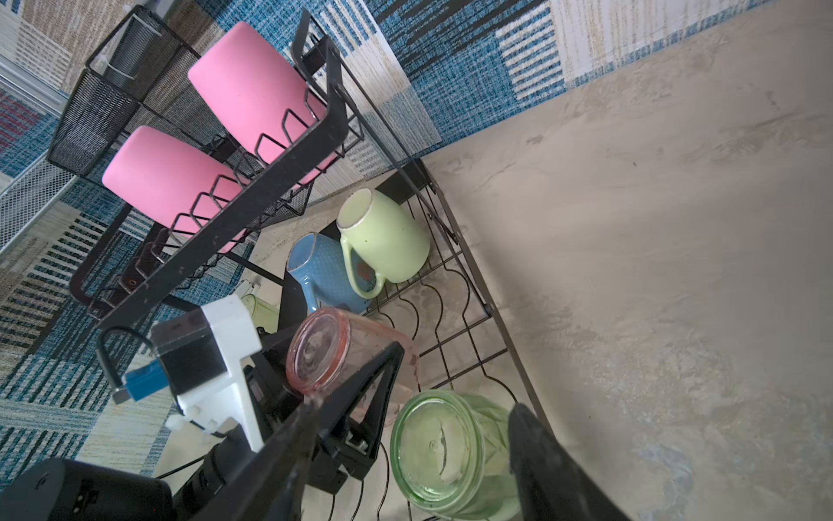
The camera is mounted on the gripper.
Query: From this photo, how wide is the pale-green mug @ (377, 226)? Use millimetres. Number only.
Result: 94
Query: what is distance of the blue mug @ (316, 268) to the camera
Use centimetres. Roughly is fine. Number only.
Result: 35
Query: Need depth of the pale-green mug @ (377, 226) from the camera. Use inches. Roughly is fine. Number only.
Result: 13
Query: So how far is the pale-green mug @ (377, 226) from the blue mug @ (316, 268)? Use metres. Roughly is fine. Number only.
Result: 0.09
